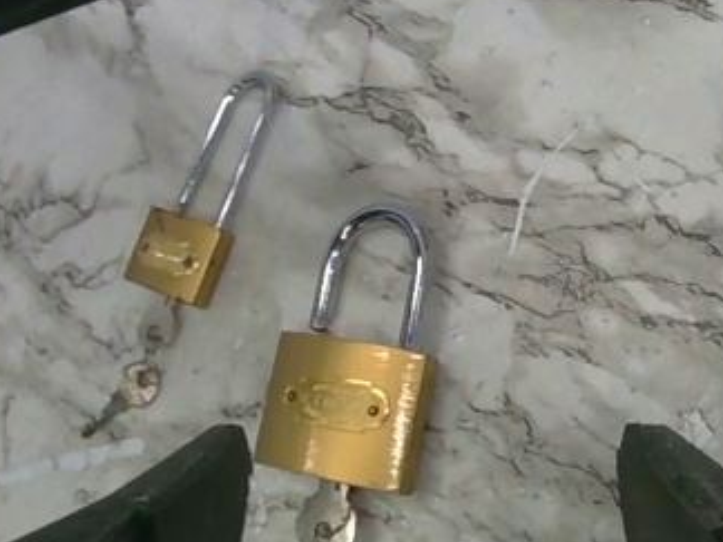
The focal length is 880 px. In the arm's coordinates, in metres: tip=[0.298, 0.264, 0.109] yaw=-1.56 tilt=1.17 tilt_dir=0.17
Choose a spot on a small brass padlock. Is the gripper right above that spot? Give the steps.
Small brass padlock: at (181, 250)
Where the gripper would land: (564, 484)
Gap right in the picture ≈ -0.117 m
Gap up in the picture ≈ 0.077 m
Picture right, in the arm's axes = (cos(yaw), sin(yaw)) = (cos(-1.56), sin(-1.56)) = (0.011, -1.000)
Picture up, in the arm's axes = (-sin(yaw), cos(yaw)) = (1.000, 0.011)
Move = gap right * picture right + gap up * picture up = -0.117 * (0.011, -1.000) + 0.077 * (1.000, 0.011) = (0.076, 0.118) m
Goal = tip + move = (0.298, 0.264) + (0.076, 0.118) = (0.374, 0.382) m
Distance to move = sqrt(0.076^2 + 0.118^2) = 0.140 m
Lined up (within 0.02 m)? 0.140 >= 0.02, so no
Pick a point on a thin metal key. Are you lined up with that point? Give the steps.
Thin metal key: at (137, 393)
Where the gripper would land: (564, 484)
Gap right in the picture ≈ -0.140 m
Gap up in the picture ≈ 0.035 m
Picture right, in the arm's axes = (cos(yaw), sin(yaw)) = (cos(-1.56), sin(-1.56)) = (0.011, -1.000)
Picture up, in the arm's axes = (-sin(yaw), cos(yaw)) = (1.000, 0.011)
Move = gap right * picture right + gap up * picture up = -0.140 * (0.011, -1.000) + 0.035 * (1.000, 0.011) = (0.033, 0.140) m
Goal = tip + move = (0.298, 0.264) + (0.033, 0.140) = (0.331, 0.404) m
Distance to move = sqrt(0.033^2 + 0.140^2) = 0.144 m
Lined up (within 0.02 m)? 0.144 >= 0.02, so no
